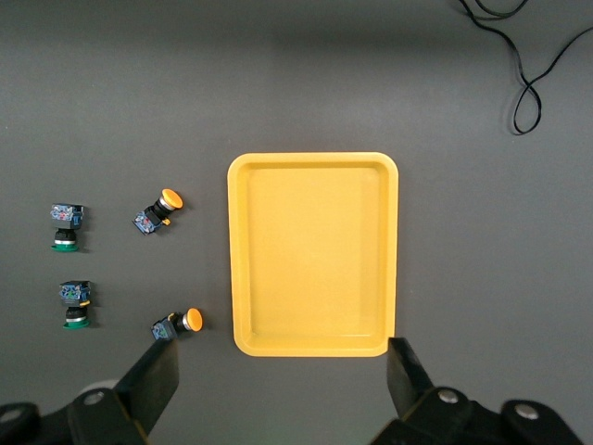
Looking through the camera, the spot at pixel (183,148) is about 588 millimetres away.
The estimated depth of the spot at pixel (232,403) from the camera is 649 millimetres.
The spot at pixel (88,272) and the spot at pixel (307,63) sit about 514 millimetres from each other.
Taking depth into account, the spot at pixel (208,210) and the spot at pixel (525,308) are 562 millimetres apart.
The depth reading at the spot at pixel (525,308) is 603 millimetres.
